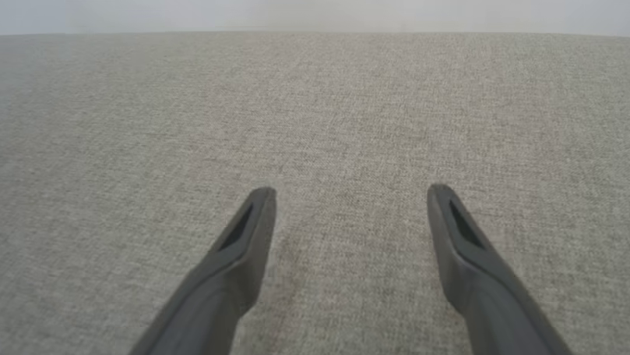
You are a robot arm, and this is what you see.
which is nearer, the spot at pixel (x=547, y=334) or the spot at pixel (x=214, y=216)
spot at pixel (x=547, y=334)

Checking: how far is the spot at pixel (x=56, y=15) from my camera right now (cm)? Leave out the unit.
59.0

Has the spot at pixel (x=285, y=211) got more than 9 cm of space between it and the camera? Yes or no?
Yes.

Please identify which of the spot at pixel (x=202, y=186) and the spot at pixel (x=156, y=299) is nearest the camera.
spot at pixel (x=156, y=299)

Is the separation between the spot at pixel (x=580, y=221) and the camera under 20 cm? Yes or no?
Yes.

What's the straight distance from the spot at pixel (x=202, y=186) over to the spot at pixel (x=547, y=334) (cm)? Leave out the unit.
12.9

